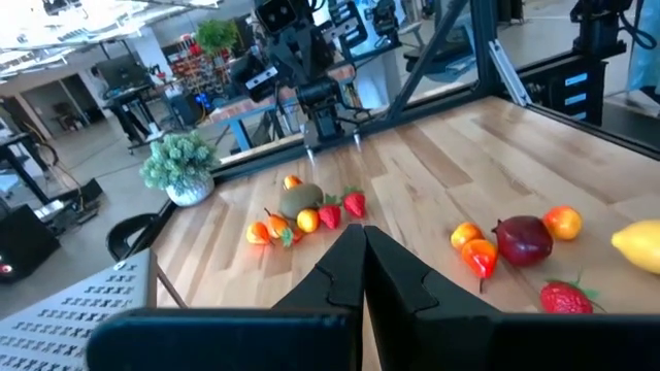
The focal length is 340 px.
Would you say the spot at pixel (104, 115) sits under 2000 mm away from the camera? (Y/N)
N

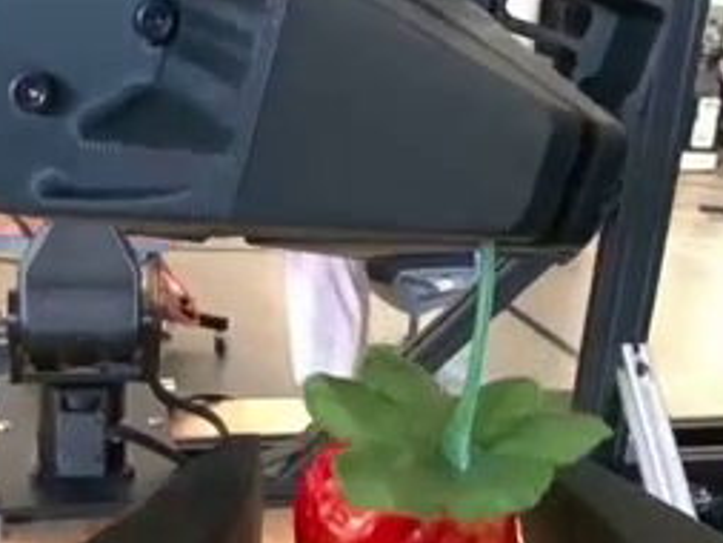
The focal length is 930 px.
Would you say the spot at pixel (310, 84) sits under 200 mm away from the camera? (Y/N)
Y

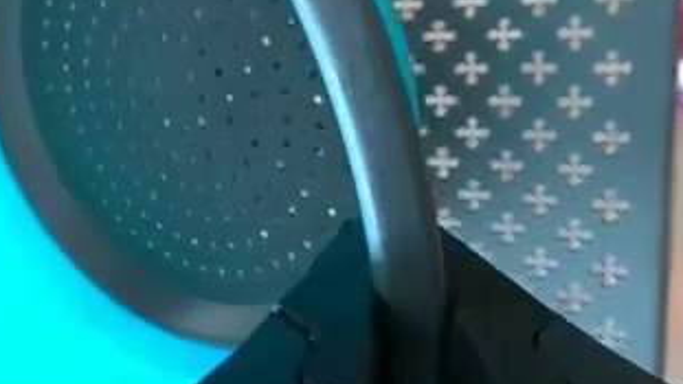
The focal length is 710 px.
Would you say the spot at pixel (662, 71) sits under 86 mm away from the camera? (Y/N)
N

